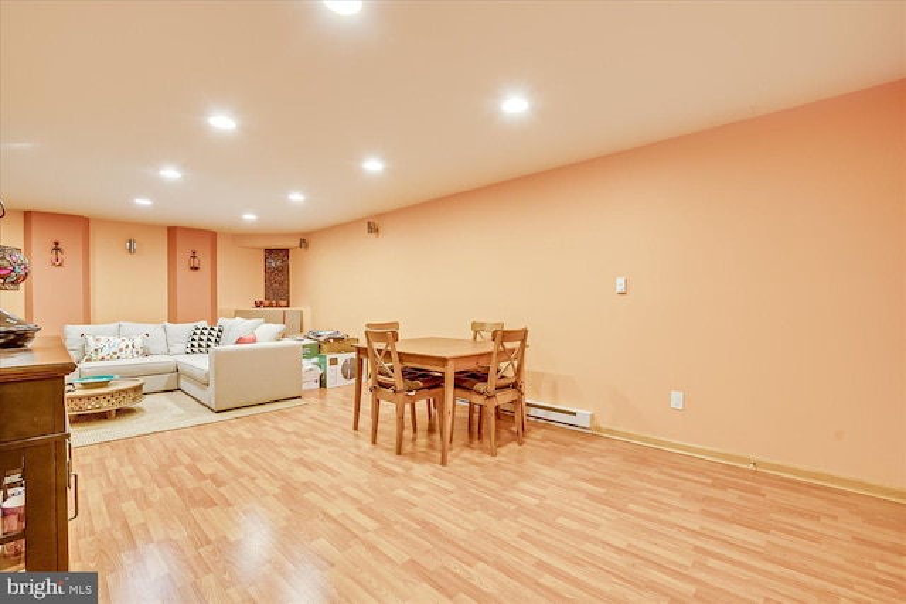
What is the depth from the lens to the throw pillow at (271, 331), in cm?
520.3
